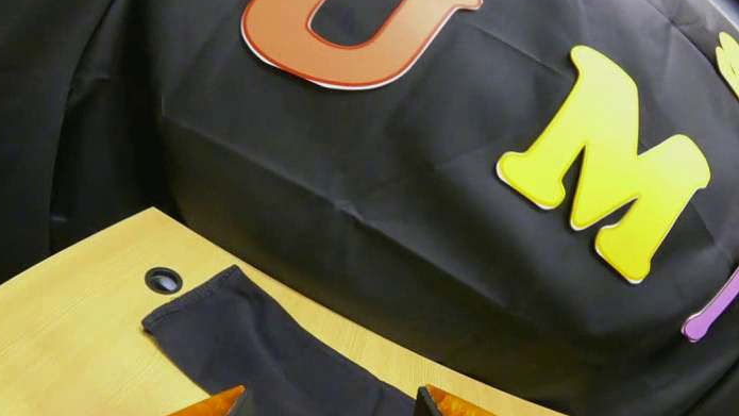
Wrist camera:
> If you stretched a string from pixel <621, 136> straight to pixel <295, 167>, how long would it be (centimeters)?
About 48.1 centimeters.
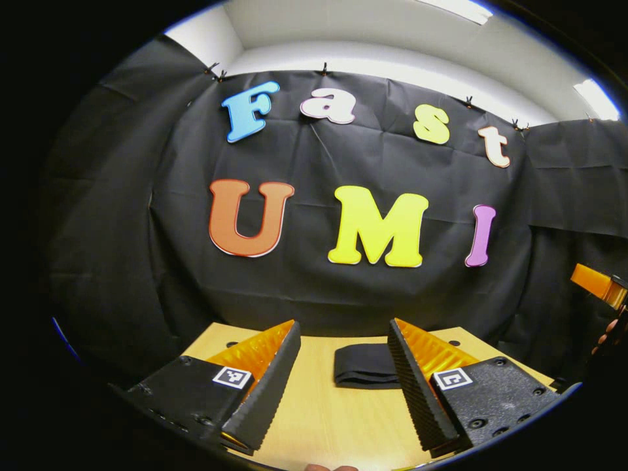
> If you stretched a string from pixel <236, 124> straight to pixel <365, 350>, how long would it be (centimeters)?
About 108.0 centimeters.
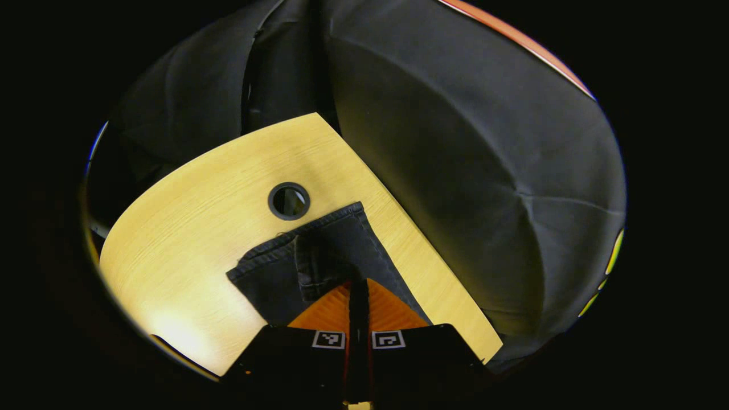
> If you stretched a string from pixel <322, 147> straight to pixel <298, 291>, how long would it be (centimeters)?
About 26.0 centimeters.
